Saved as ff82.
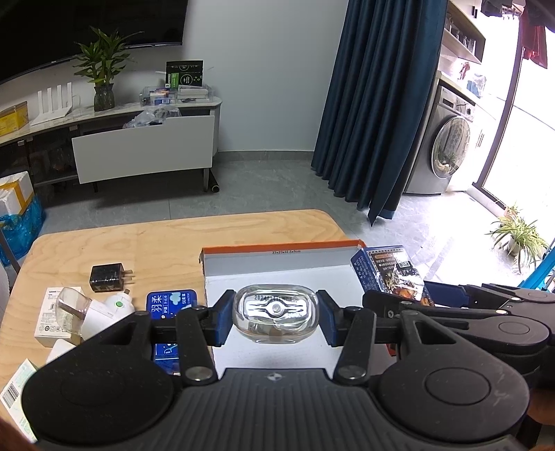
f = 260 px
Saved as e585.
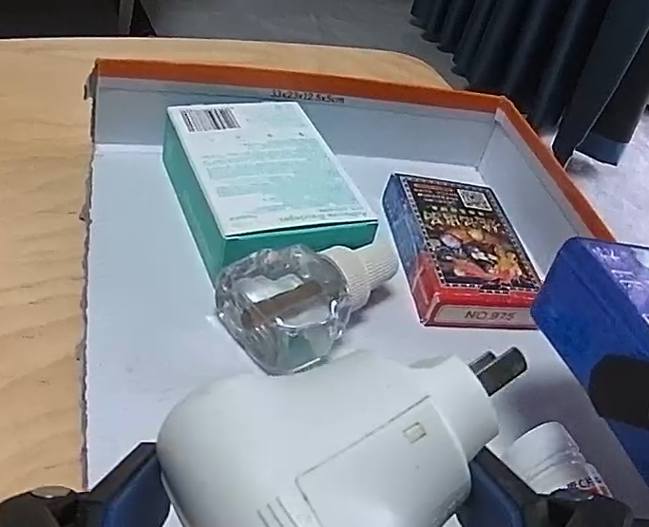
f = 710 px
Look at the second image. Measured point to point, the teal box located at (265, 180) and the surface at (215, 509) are 198 millimetres apart.
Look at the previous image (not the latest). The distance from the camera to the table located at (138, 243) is 359 millimetres.
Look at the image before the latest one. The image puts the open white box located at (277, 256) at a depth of 339 millimetres.
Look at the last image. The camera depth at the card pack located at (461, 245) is 313 millimetres.
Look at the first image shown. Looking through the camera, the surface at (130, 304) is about 240 millimetres away.
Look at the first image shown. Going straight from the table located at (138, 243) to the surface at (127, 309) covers 156 millimetres.
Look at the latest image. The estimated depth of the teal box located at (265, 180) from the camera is 298 millimetres.
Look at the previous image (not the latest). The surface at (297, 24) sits 1084 millimetres from the camera.
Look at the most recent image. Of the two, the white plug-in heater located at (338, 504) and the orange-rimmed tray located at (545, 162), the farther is the orange-rimmed tray.
